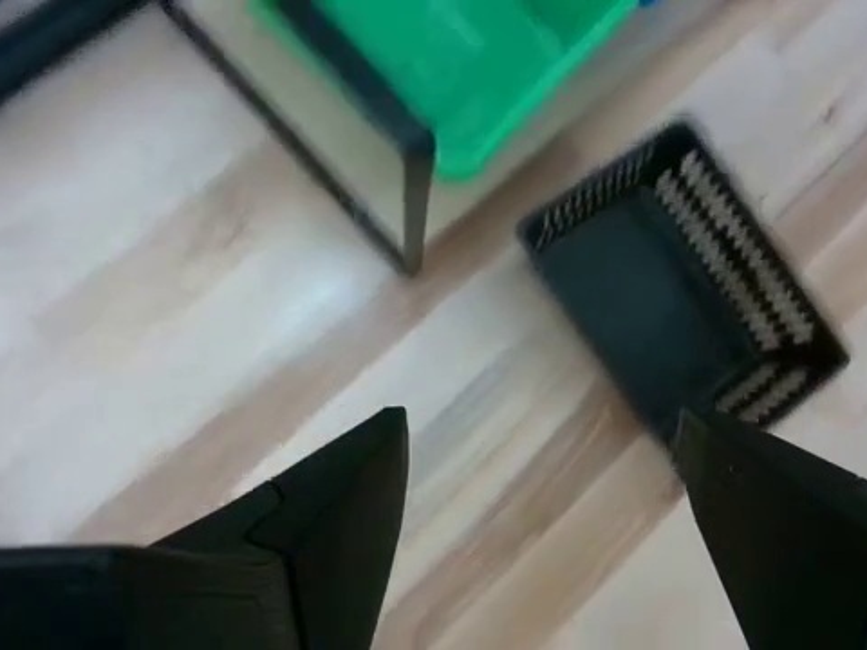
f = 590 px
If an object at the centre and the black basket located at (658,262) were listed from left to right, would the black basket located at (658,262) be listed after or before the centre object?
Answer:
After
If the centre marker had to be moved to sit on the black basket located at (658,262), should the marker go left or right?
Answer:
Right
